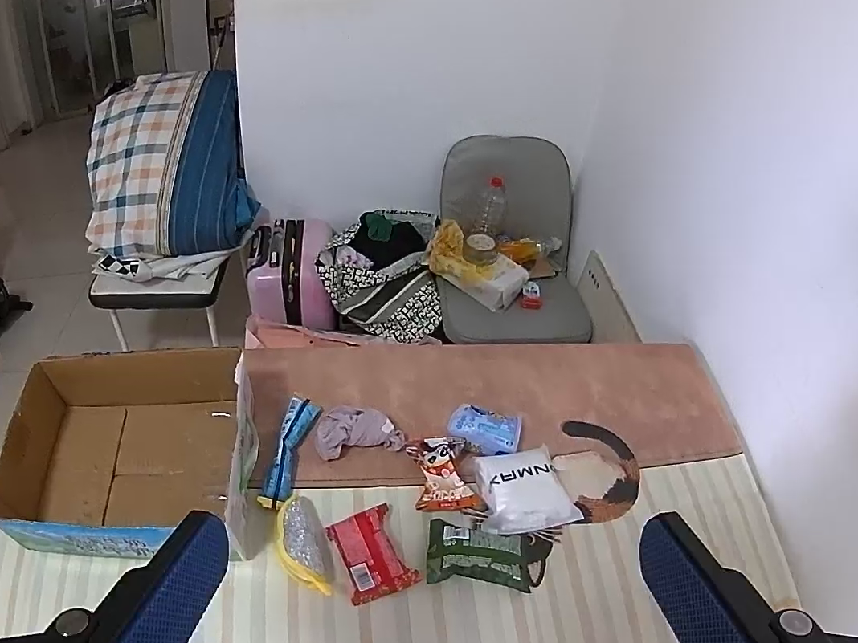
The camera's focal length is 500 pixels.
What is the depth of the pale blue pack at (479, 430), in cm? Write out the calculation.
Real size: about 10.1 cm
Edge pixels: (449, 422), (519, 441)
Size in pixels = sqrt((519 - 449)^2 + (441 - 422)^2) = 73 px
Depth = focal length * real size / size in pixels = 500 * 10.1 / 73 = 69.2 cm
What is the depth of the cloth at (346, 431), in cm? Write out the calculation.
Real size: about 10.8 cm
Edge pixels: (314, 437), (392, 423)
Size in pixels = sqrt((392 - 314)^2 + (437 - 423)^2) = 79 px
Depth = focal length * real size / size in pixels = 500 * 10.8 / 79 = 68.4 cm
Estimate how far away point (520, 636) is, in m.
0.514
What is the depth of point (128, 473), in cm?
57.4
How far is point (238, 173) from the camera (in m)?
1.247
